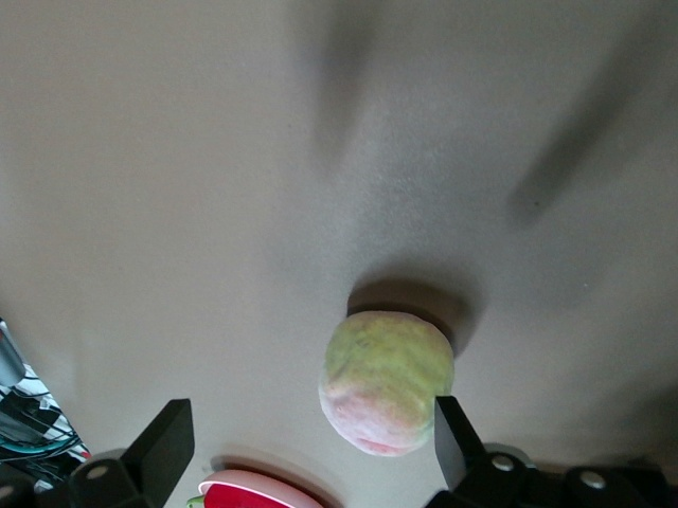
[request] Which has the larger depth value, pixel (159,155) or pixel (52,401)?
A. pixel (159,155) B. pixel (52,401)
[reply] B
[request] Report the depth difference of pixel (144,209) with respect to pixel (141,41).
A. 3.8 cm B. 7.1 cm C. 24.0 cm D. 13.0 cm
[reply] B
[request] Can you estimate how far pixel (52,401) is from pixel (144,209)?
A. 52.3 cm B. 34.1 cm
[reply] A
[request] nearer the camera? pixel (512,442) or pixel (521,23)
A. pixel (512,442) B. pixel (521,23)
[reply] B
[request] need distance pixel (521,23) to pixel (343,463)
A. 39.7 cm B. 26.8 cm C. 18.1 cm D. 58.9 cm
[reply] A
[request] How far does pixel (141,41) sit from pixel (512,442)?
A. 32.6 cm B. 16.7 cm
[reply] A
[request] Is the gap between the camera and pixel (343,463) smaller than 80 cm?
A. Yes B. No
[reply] A
